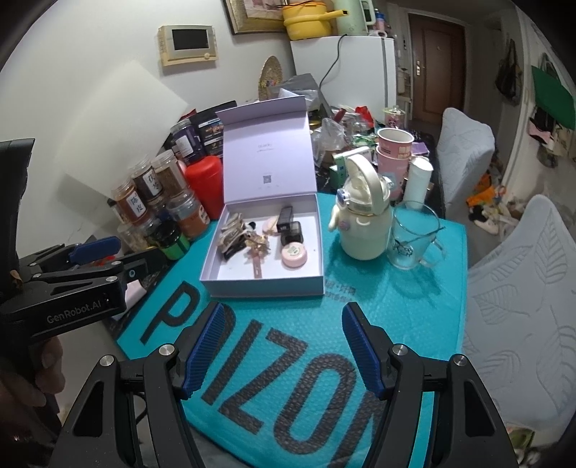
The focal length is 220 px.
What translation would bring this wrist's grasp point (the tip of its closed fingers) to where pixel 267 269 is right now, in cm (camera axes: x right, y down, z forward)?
(-3.3, 1.0, 31.0)

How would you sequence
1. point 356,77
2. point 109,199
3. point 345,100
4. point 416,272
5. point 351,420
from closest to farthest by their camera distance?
point 351,420 → point 416,272 → point 109,199 → point 356,77 → point 345,100

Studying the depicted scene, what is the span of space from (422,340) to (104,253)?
443mm

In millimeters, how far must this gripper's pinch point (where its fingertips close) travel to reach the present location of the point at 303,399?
238

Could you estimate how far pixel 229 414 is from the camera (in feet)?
0.862

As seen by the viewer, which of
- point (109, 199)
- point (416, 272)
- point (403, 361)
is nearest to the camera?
point (403, 361)

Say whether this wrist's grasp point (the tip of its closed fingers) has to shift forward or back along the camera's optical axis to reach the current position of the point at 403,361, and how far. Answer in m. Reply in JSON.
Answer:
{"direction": "back", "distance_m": 0.064}

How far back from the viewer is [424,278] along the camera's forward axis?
1.178ft

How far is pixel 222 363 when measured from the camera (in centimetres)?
32.5

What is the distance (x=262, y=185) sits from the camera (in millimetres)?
501

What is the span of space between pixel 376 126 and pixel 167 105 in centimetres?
76.1

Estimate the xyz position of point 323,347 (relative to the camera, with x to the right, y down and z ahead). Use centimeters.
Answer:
(6.3, 16.1, 31.9)

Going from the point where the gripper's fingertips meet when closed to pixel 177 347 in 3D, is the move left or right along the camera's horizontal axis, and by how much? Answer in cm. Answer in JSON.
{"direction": "left", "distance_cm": 4.4}

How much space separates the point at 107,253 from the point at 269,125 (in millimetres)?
471

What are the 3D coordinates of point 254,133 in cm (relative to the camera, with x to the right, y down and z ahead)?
(-7.3, -28.1, 50.2)

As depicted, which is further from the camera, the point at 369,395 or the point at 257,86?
the point at 257,86

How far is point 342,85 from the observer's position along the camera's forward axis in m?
0.856

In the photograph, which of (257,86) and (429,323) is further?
(257,86)

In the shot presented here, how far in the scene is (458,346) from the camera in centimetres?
25.6

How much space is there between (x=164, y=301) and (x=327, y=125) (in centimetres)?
60.9

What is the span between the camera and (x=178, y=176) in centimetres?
44.8

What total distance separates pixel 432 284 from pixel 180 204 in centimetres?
56.6

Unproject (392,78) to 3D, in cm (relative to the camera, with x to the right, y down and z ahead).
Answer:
(49.7, -76.4, 70.4)

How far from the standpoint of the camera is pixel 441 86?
2.140 metres

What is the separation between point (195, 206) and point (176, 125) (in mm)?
222

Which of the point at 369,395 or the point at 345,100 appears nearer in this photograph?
the point at 369,395

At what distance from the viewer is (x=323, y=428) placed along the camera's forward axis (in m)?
0.232
